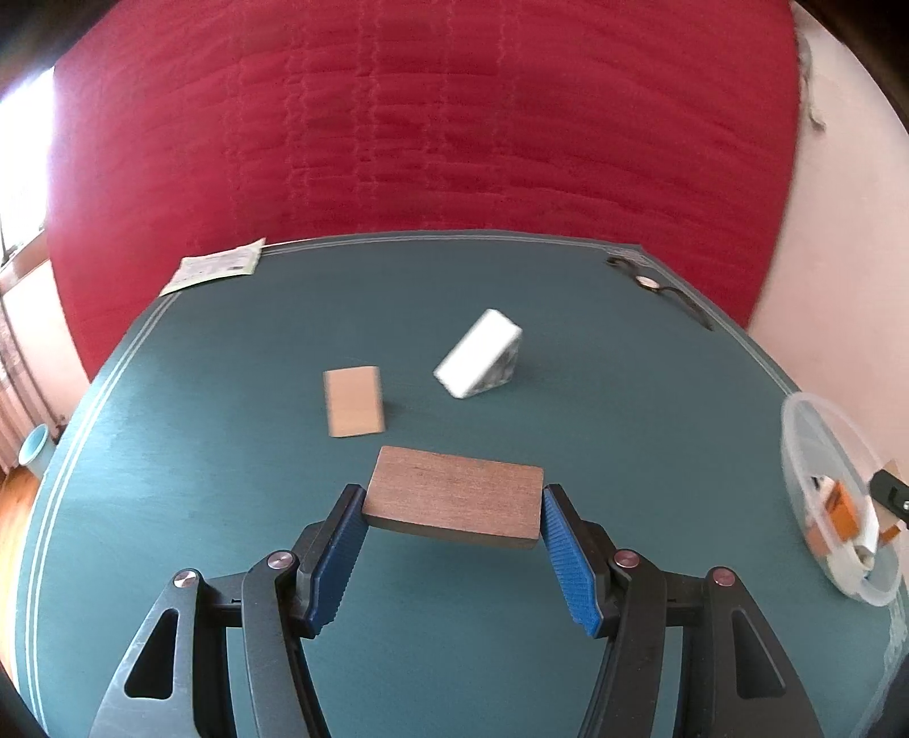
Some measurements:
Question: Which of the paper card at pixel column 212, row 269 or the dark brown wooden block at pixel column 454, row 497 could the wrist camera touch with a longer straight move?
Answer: the paper card

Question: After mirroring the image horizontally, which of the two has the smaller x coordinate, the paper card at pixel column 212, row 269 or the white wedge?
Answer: the white wedge

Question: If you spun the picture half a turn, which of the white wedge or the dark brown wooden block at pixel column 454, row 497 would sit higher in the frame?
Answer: the dark brown wooden block

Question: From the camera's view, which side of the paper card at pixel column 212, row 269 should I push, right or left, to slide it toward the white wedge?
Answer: left

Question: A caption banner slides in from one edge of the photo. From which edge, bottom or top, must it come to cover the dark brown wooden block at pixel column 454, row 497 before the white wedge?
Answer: bottom

